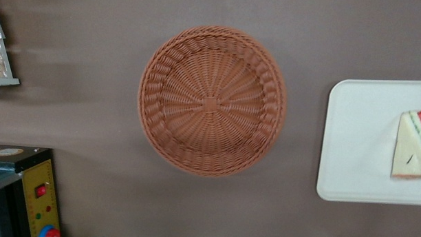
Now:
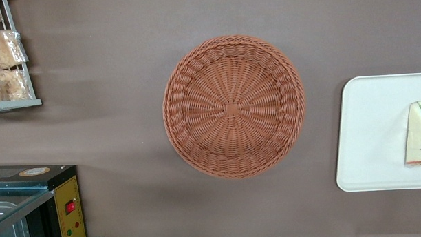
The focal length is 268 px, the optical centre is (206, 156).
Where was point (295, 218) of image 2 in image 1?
[271, 222]
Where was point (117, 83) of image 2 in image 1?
[96, 68]
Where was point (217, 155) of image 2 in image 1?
[193, 150]
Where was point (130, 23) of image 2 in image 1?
[111, 6]
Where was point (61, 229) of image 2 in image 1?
[28, 212]
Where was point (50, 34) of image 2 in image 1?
[30, 11]
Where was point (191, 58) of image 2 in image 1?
[169, 48]
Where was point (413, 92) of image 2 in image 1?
[405, 101]
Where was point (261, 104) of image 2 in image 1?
[241, 101]
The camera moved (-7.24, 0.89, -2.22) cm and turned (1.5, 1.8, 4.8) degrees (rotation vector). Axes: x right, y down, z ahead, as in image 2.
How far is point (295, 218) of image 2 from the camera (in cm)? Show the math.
Same point in image 1: (271, 222)
Lens distortion: small
Without the rotation = (271, 222) rotated by (-1.5, -1.8, -4.8) degrees = (268, 224)
Disparity in x = 268 - 295 = -27 px
Pixels from centre = 268 - 206 = 62 px
Depth = (focal length * move right - pixels from centre * move ahead) / disparity = (268 * (-7.24) - 62 * (-2.22)) / (-27) = (-1940.32 - (-137.64)) / (-27) = -1802.68 / (-27) = 66.8 cm
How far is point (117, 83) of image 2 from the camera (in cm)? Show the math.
Same point in image 1: (96, 68)
Lens distortion: small
Without the rotation = (96, 68) rotated by (-1.5, -1.8, -4.8) degrees = (80, 84)
Disparity in x = 80 - 117 = -37 px
Pixels from centre = 80 - 206 = -126 px
Depth = (focal length * move right - pixels from centre * move ahead) / disparity = (268 * (-7.24) - (-126) * (-2.22)) / (-37) = (-1940.32 - 279.72) / (-37) = -2220.04 / (-37) = 60.0 cm
